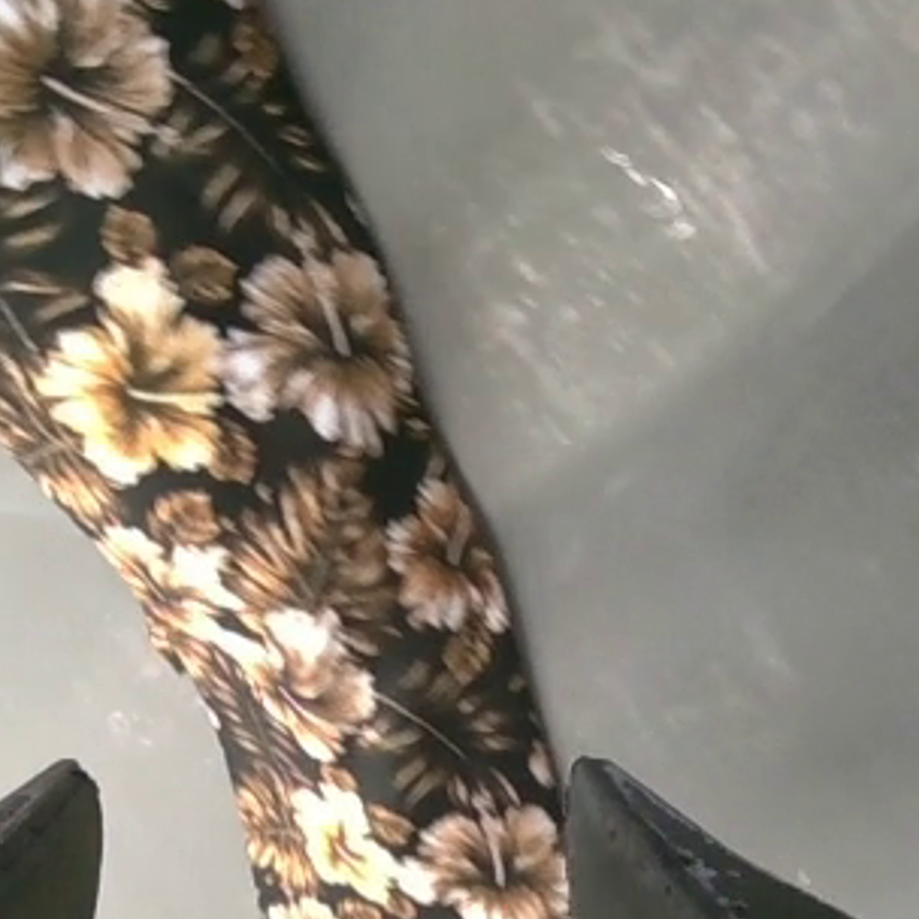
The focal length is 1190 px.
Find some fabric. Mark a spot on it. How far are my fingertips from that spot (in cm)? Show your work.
Where the fingertips would meet: at (332, 785), depth ≈ 14.9 cm
Fabric: at (143, 264), depth ≈ 15.5 cm
Ahead = object depth - fingertip depth = 15.5 - 14.9 = 0.6 cm
Right of the fingertips ≈ -2.5 cm
Down from the fingertips ≈ -6.7 cm
Straight-line distance = √(ahead² + right² + down²) = √(0.6² + (-2.5)² + (-6.7)²) = 7.2 cm
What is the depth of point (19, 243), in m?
0.152
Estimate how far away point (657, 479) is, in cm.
17.3
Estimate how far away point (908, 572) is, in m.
0.161
